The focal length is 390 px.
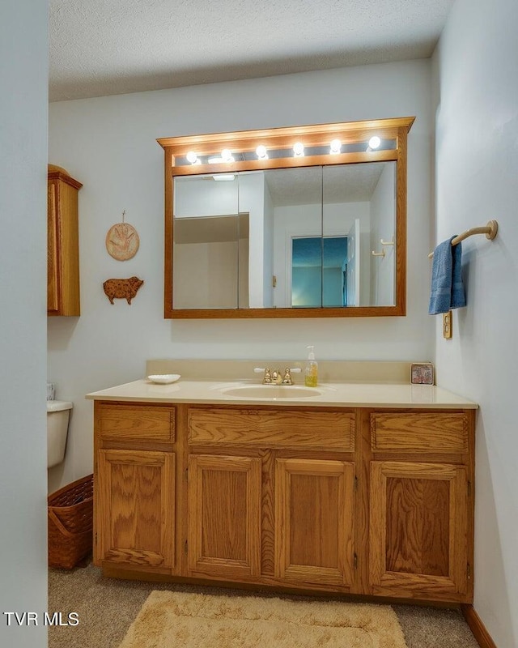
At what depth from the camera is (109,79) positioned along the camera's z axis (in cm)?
221

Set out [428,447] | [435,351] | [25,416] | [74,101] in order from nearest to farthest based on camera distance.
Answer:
[25,416] → [428,447] → [435,351] → [74,101]

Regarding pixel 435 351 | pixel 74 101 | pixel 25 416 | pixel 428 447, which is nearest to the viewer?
pixel 25 416

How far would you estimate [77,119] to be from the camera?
238 centimetres

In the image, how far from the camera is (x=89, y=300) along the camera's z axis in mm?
2355

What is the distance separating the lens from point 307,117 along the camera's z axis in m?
2.16

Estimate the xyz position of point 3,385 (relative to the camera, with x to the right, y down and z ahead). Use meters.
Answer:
(-0.41, 0.10, 0.63)

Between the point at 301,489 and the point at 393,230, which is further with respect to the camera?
the point at 393,230

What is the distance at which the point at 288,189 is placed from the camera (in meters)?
2.12

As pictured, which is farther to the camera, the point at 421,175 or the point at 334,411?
the point at 421,175

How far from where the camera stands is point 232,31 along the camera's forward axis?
6.17ft

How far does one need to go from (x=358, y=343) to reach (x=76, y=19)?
2.08 m

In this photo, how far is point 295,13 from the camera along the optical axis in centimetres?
178

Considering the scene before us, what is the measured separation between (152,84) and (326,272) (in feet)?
4.85

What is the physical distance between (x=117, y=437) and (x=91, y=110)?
194 cm

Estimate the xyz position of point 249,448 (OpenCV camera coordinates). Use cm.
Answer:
(-4, 52, 163)

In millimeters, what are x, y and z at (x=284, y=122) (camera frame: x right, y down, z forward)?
(142, -1119, 2178)

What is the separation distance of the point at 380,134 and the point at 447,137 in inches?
13.7

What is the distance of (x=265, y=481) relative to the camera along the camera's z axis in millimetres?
1610

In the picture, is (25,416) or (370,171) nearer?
(25,416)

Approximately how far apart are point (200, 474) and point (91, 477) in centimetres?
94

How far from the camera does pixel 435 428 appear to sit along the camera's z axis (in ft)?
5.02

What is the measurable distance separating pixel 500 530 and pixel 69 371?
2.28 meters
